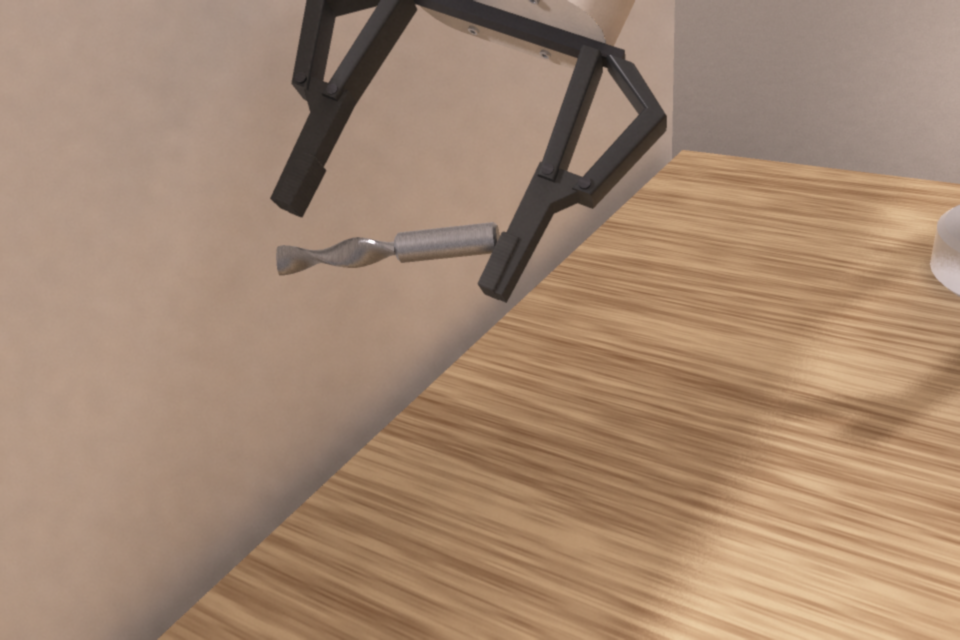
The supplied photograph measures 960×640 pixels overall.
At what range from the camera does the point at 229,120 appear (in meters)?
0.397

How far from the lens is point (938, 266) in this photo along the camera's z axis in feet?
1.955

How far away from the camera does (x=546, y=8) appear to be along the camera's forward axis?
0.352 meters

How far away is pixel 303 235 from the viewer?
1.485 ft

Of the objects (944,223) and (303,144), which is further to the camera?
(944,223)

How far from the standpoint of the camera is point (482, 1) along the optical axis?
0.370 m

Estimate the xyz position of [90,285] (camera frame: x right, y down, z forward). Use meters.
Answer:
(-0.150, -0.013, 0.355)

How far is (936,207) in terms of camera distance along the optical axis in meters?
0.696

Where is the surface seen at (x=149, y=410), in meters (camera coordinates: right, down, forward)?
(-0.141, 0.039, 0.393)

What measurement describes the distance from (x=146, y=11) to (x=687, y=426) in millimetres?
331

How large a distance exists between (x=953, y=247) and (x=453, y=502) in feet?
1.170

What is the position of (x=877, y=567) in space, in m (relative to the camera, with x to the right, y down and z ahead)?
(0.174, 0.108, 0.403)

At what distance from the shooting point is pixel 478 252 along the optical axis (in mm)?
348

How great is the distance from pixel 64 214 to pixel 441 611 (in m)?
0.224

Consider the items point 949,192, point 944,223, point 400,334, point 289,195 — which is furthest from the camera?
point 949,192

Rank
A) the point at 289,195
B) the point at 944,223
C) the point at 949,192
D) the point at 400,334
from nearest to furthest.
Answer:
the point at 289,195 < the point at 400,334 < the point at 944,223 < the point at 949,192

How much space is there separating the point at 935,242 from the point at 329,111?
0.428 meters

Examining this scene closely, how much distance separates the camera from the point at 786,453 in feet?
1.551

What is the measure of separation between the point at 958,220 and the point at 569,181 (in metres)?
0.377

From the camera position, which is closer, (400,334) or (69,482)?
(69,482)

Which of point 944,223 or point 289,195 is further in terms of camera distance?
point 944,223

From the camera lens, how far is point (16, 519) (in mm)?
349

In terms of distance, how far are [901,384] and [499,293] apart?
290 millimetres
